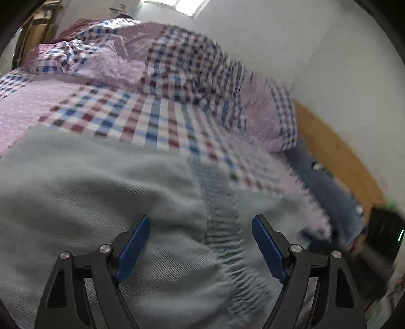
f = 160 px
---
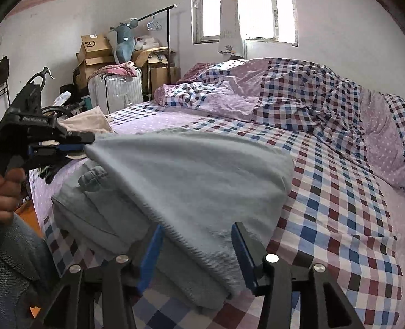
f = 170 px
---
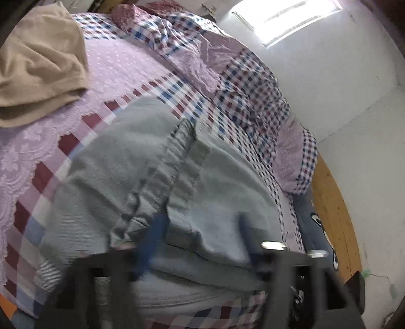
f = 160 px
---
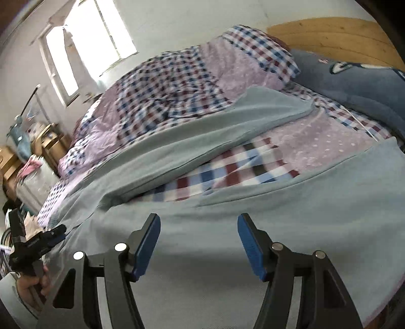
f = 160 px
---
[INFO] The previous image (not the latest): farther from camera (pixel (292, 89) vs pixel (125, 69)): pixel (292, 89)
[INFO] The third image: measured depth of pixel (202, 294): 13.1 centimeters
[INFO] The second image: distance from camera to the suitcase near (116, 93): 115.3 centimeters
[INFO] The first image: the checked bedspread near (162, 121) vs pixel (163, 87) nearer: the checked bedspread near (162, 121)
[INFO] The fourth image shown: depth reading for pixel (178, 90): 67.6 centimeters
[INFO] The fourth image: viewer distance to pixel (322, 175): 17.0 centimeters
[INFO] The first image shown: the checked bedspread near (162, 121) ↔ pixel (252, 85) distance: 74.0 centimeters
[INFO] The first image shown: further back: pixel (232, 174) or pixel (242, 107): pixel (242, 107)
